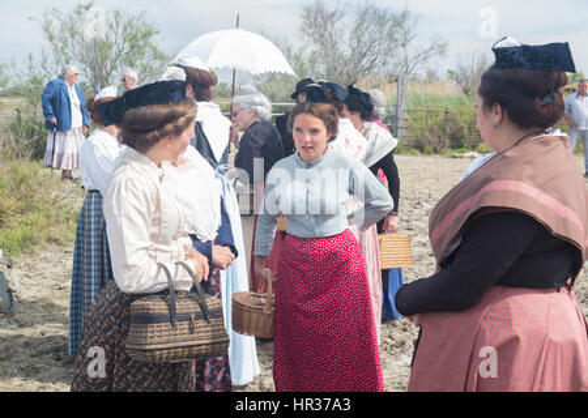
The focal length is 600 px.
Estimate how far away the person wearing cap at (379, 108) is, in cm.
487.3
